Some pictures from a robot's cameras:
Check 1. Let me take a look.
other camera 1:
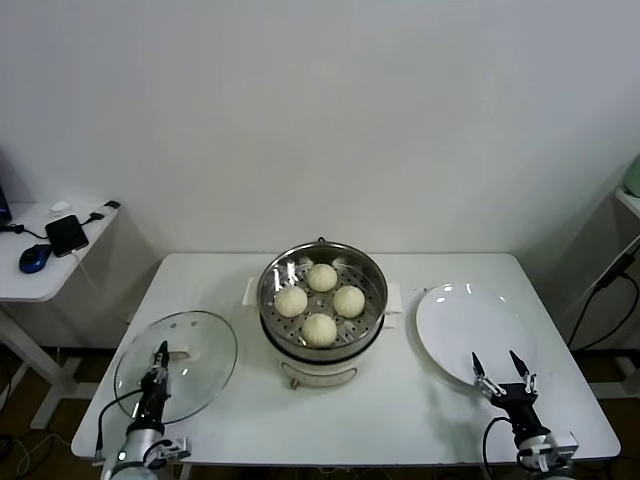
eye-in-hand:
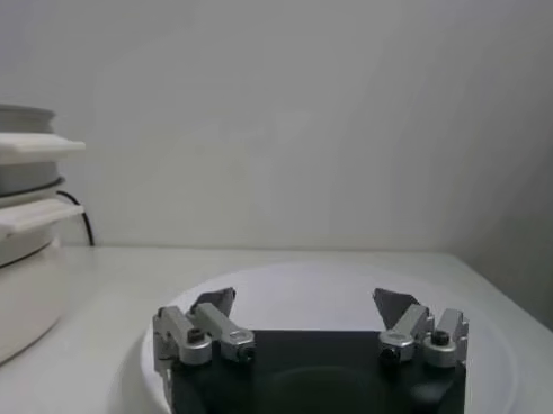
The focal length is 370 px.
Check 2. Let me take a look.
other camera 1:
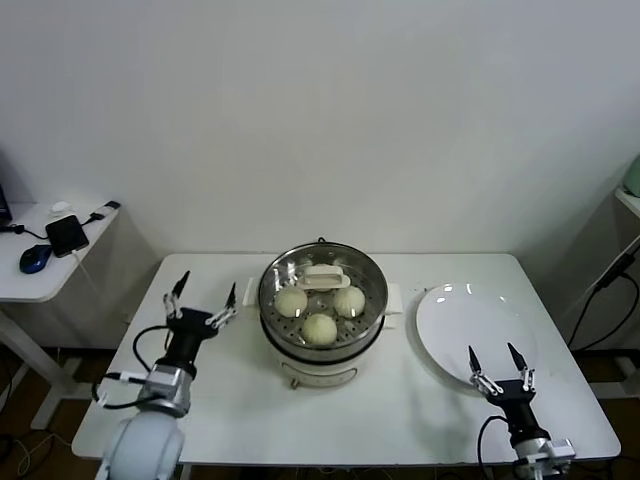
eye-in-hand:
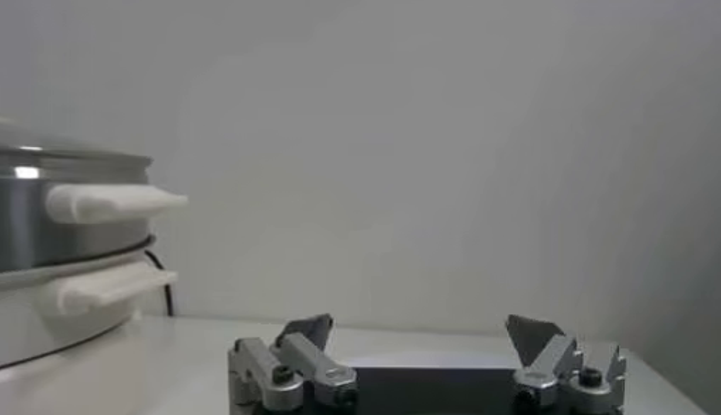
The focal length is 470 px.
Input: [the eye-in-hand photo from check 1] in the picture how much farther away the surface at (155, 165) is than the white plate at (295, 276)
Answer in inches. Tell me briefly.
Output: 6.6 inches.
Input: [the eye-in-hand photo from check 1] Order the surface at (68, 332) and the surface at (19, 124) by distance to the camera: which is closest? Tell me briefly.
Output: I'd say the surface at (19, 124).
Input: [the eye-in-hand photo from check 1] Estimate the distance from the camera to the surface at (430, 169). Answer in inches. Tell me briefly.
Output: It's about 23.6 inches away.
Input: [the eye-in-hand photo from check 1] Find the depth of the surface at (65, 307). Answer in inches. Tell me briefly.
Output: 16.3 inches, roughly.
